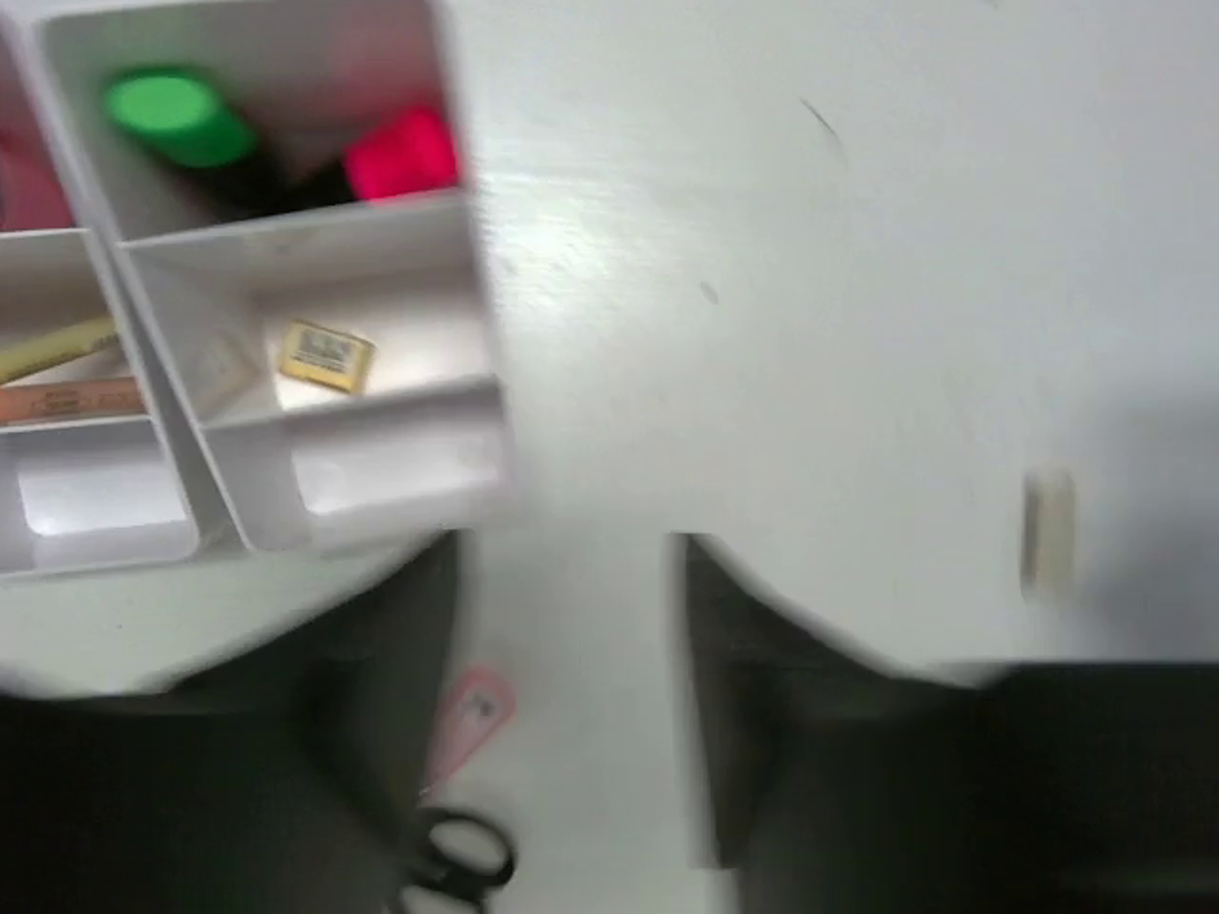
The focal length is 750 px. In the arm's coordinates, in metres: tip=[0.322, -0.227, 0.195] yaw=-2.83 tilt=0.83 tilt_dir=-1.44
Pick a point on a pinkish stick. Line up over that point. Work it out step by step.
Pinkish stick: at (67, 400)
Going straight down, the gripper lands at: (505, 470)
Offset right in the image ≈ -0.151 m
Offset up in the image ≈ 0.030 m
Image right, in the arm's axes = (cos(yaw), sin(yaw)) = (cos(-2.83), sin(-2.83)) = (-0.952, -0.307)
Image up, in the arm's axes = (-sin(yaw), cos(yaw)) = (0.307, -0.952)
Move = offset right × image right + offset up × image up = -0.151 × (-0.952, -0.307) + 0.030 × (0.307, -0.952) = (0.153, 0.018) m
Goal = tip + move = (0.322, -0.227) + (0.153, 0.018) = (0.475, -0.209) m
Length of the move = √(0.153² + 0.018²) = 0.154 m
Lined up to begin with (within 0.02 m)? 0.154 ≥ 0.02, so no
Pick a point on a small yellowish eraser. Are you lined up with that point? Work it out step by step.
Small yellowish eraser: at (324, 357)
Going straight down, the gripper lands at: (505, 470)
Offset right in the image ≈ -0.074 m
Offset up in the image ≈ 0.048 m
Image right, in the arm's axes = (cos(yaw), sin(yaw)) = (cos(-2.83), sin(-2.83)) = (-0.952, -0.307)
Image up, in the arm's axes = (-sin(yaw), cos(yaw)) = (0.307, -0.952)
Move = offset right × image right + offset up × image up = -0.074 × (-0.952, -0.307) + 0.048 × (0.307, -0.952) = (0.085, -0.023) m
Goal = tip + move = (0.322, -0.227) + (0.085, -0.023) = (0.407, -0.250) m
Length of the move = √(0.085² + (-0.023)²) = 0.088 m
Lined up (within 0.02 m)? 0.088 ≥ 0.02, so no
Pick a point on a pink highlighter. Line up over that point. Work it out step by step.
Pink highlighter: at (400, 153)
Going straight down, the gripper lands at: (505, 470)
Offset right in the image ≈ -0.039 m
Offset up in the image ≈ 0.110 m
Image right, in the arm's axes = (cos(yaw), sin(yaw)) = (cos(-2.83), sin(-2.83)) = (-0.952, -0.307)
Image up, in the arm's axes = (-sin(yaw), cos(yaw)) = (0.307, -0.952)
Move = offset right × image right + offset up × image up = -0.039 × (-0.952, -0.307) + 0.110 × (0.307, -0.952) = (0.071, -0.093) m
Goal = tip + move = (0.322, -0.227) + (0.071, -0.093) = (0.393, -0.320) m
Length of the move = √(0.071² + (-0.093)²) = 0.117 m
Lined up to begin with (within 0.02 m)? 0.117 ≥ 0.02, so no
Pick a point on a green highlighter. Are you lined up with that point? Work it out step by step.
Green highlighter: at (176, 120)
Going straight down, the gripper lands at: (505, 470)
Offset right in the image ≈ -0.096 m
Offset up in the image ≈ 0.104 m
Image right, in the arm's axes = (cos(yaw), sin(yaw)) = (cos(-2.83), sin(-2.83)) = (-0.952, -0.307)
Image up, in the arm's axes = (-sin(yaw), cos(yaw)) = (0.307, -0.952)
Move = offset right × image right + offset up × image up = -0.096 × (-0.952, -0.307) + 0.104 × (0.307, -0.952) = (0.123, -0.070) m
Goal = tip + move = (0.322, -0.227) + (0.123, -0.070) = (0.445, -0.297) m
Length of the move = √(0.123² + (-0.070)²) = 0.142 m
Lined up (within 0.02 m)? 0.142 ≥ 0.02, so no
